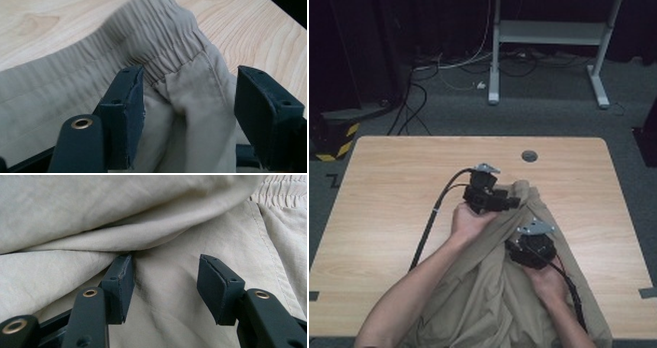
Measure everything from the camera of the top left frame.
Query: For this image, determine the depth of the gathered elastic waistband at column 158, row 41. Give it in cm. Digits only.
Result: 17.4
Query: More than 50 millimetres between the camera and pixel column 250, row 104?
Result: Yes
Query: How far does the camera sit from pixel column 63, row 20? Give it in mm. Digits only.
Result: 224
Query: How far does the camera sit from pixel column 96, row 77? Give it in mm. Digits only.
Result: 197
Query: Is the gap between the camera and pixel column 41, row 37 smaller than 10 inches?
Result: Yes
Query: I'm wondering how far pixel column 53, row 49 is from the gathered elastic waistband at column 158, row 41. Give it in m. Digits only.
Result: 0.097
